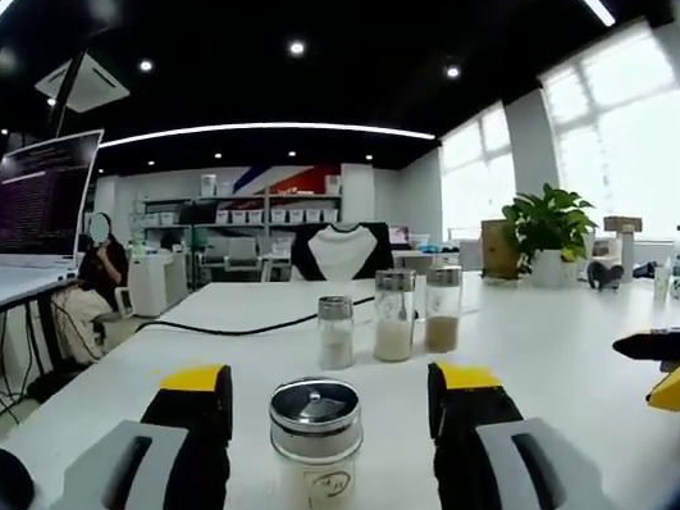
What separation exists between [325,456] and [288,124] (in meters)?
4.020

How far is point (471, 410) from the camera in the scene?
0.065 meters

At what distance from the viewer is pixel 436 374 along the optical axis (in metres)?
0.093

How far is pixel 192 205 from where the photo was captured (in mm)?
3343

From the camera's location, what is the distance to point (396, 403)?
9.53 inches

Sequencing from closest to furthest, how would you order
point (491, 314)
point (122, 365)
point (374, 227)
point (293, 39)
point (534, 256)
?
point (122, 365) → point (491, 314) → point (534, 256) → point (374, 227) → point (293, 39)

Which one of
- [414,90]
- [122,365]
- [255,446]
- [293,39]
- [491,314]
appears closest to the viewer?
[255,446]

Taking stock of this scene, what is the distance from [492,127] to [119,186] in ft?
22.277

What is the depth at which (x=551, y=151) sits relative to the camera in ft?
6.433

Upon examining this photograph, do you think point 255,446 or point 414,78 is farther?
point 414,78

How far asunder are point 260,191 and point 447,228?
3.580 meters

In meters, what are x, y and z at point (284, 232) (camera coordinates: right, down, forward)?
(-1.055, -0.429, 5.083)

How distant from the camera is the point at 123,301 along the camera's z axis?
148.6cm

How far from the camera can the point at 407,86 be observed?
2.987 metres

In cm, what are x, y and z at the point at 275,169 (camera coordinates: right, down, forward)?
(-130.9, -174.5, 522.4)

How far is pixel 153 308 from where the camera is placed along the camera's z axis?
2.600 m

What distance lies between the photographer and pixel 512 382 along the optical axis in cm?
24.2

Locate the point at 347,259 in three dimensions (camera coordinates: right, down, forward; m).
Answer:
(0.035, 0.020, 1.231)

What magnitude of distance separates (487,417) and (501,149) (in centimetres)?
362.3

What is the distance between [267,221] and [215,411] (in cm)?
509.2

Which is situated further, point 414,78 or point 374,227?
point 414,78

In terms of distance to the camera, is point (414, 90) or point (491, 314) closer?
point (491, 314)

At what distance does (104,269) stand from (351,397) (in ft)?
7.377
